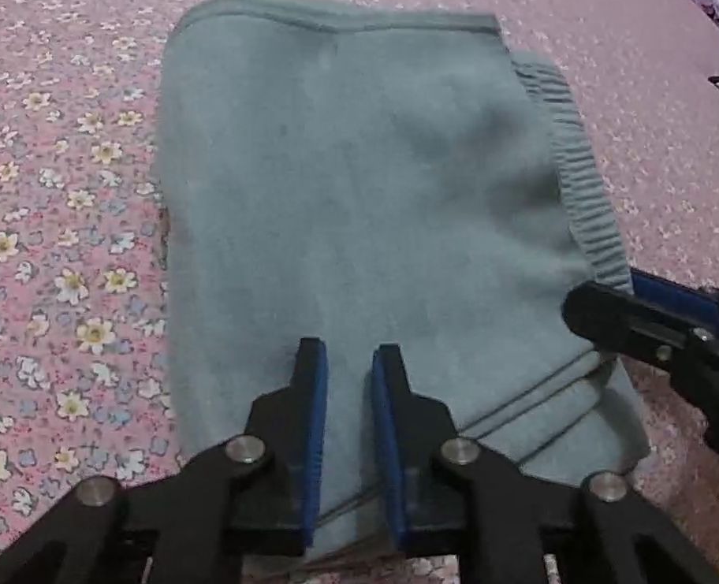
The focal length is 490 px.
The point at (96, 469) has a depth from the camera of 4 inches.
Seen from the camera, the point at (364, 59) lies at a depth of 6 inches.
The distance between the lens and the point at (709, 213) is 10 inches.
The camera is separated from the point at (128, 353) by 5 inches.
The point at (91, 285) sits 5 inches from the camera.
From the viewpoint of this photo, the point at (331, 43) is 6 inches away.
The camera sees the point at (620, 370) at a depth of 6 inches.
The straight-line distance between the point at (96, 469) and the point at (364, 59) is 6 inches.
